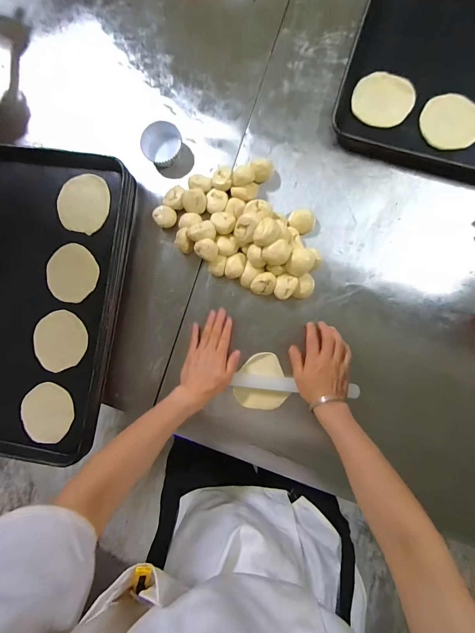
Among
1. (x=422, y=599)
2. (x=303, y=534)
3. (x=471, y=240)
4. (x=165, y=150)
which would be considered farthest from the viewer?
(x=165, y=150)

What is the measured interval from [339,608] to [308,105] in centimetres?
86.9

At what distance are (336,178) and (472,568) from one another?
62.01 inches

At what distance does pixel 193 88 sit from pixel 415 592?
2.888 ft

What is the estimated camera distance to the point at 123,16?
674 mm

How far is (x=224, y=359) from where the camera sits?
1.915 feet

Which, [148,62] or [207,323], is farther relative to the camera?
[148,62]

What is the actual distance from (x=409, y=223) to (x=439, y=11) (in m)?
0.47

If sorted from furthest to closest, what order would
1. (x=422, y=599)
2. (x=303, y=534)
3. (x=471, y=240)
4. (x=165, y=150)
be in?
(x=165, y=150) → (x=471, y=240) → (x=303, y=534) → (x=422, y=599)

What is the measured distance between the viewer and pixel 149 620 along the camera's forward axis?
0.812 ft

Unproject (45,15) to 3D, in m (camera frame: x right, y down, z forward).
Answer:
(-0.432, -0.678, 0.694)

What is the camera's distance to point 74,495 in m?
0.35

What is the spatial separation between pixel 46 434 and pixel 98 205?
1.471 feet

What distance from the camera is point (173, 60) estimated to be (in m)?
0.66

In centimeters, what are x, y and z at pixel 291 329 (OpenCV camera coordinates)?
(10.8, 2.7, 61.6)

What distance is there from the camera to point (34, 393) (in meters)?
0.59

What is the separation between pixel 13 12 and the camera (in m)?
0.72

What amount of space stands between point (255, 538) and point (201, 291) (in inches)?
17.00

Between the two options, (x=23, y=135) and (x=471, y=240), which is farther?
(x=23, y=135)

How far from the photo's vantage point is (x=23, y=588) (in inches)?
8.84

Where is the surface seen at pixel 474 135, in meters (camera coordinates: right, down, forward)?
(0.451, -0.345, 0.587)

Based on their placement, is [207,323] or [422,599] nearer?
[422,599]

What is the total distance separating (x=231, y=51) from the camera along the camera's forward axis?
2.124ft
